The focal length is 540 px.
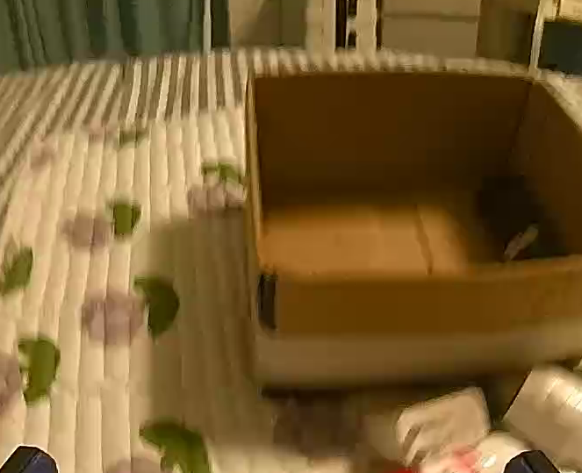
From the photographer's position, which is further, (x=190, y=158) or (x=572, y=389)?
(x=190, y=158)

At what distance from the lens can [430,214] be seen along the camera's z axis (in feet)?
1.367

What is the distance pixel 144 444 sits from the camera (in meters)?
0.252

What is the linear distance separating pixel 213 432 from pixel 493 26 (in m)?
2.371

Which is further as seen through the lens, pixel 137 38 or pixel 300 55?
pixel 137 38

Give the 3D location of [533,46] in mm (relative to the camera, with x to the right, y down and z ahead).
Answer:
(960, -778, 1914)

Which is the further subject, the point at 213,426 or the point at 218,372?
the point at 218,372

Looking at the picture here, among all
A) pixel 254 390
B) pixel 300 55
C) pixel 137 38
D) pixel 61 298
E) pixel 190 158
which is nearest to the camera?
pixel 254 390

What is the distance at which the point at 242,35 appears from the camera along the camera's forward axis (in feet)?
7.294

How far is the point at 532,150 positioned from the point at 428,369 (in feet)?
0.677

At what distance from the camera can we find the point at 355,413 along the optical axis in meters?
0.296

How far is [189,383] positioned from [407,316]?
0.129 m

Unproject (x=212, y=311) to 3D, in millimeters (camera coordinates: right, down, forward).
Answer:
(-50, 48, 338)

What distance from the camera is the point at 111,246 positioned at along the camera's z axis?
376 millimetres

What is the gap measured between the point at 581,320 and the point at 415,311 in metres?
0.111

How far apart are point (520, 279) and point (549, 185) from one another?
16.0cm

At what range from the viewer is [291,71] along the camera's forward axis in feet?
1.180

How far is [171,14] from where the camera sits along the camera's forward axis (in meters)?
2.172

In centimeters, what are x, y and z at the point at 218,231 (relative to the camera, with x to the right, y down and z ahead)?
(-5.4, -0.4, 39.8)

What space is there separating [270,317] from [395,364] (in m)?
0.078

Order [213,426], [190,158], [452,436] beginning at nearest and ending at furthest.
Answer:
1. [452,436]
2. [213,426]
3. [190,158]

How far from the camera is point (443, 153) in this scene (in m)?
0.417

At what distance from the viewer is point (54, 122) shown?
51.9cm
